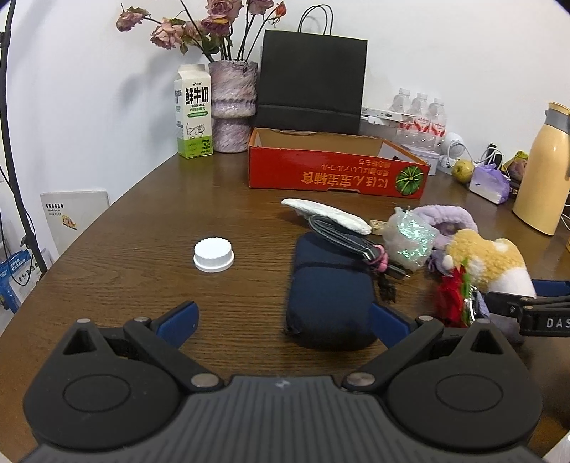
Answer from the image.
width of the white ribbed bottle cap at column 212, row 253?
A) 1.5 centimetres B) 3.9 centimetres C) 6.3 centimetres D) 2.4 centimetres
B) 3.9 centimetres
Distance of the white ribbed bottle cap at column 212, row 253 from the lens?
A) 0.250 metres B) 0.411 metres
A) 0.250 metres
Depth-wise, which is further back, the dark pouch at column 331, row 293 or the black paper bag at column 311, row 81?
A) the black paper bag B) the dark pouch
A) the black paper bag
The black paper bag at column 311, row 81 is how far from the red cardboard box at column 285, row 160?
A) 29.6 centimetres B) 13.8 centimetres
A) 29.6 centimetres
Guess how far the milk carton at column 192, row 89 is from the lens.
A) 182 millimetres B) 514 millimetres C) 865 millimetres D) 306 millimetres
B) 514 millimetres
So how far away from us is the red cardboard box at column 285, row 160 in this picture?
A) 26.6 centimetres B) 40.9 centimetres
B) 40.9 centimetres
